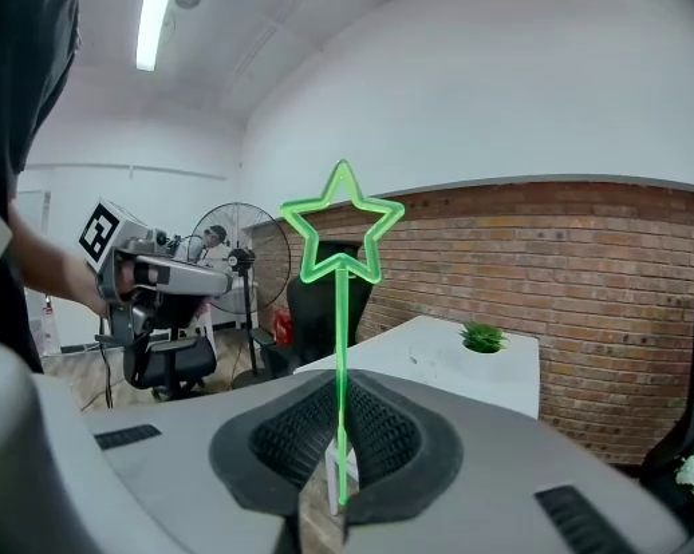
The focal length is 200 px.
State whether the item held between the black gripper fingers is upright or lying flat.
Upright.
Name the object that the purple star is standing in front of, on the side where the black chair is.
The star is green, not purple; the black chair is behind it.
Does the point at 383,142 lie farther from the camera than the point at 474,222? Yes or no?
Yes.
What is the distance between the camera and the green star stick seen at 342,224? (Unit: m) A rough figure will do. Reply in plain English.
1.5 m.
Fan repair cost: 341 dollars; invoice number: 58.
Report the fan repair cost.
341 dollars.
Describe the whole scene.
A gripper with black textured fingers holds a clear green star-shaped stick in a room with white upper walls and a brick lower wall. Behind it are a white table with a green plant, black office chairs and a large standing fan. On the left, a person in dark clothing holds a device with a black-and-white marker cube on it.
